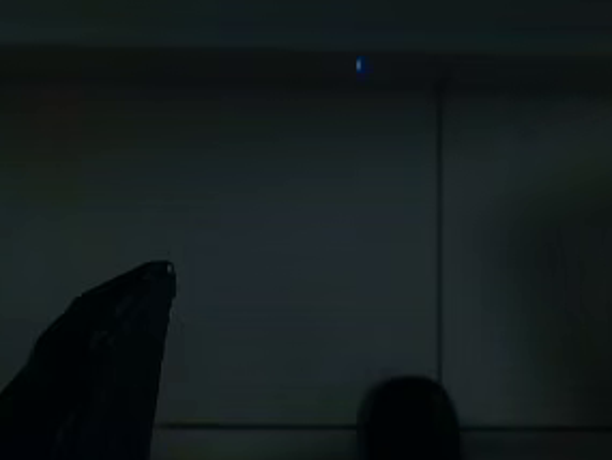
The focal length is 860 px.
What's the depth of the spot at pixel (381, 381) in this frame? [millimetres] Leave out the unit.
628
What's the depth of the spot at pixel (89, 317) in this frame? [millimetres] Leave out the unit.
92
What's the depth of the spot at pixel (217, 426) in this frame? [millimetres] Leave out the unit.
624
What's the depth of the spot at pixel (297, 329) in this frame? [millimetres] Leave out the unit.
632
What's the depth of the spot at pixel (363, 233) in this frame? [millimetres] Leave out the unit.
635
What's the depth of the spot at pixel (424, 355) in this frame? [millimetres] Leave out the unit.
630
